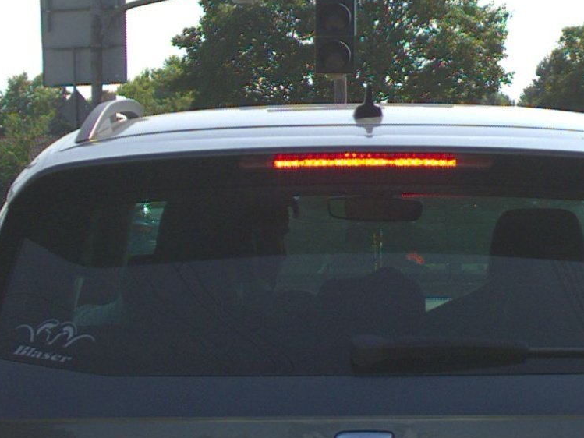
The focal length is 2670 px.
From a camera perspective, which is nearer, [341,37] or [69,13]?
[69,13]

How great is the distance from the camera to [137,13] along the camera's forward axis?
52.1 meters

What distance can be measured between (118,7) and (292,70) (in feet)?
50.3

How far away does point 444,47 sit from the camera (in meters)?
72.1

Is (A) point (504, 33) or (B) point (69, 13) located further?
(A) point (504, 33)

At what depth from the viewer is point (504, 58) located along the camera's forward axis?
6767cm

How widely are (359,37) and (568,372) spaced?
63.3m

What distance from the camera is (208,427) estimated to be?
158 inches

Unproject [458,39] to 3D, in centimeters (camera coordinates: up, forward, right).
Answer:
(455, 6783, 425)

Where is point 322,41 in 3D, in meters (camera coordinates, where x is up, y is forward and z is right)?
(4.42, 67.09, 0.76)

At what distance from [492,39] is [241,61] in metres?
6.46

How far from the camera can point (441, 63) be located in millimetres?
68576

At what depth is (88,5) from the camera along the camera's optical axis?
52.9 m

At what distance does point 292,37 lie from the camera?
66998 millimetres

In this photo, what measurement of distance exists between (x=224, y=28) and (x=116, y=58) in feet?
57.8

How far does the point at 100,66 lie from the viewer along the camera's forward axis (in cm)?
5282

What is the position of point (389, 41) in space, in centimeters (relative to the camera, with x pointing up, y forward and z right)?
(440, 6675, 243)

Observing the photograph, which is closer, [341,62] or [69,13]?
[69,13]

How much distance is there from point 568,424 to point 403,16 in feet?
209

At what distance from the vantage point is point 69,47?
5324 cm

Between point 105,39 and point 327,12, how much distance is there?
1496 cm
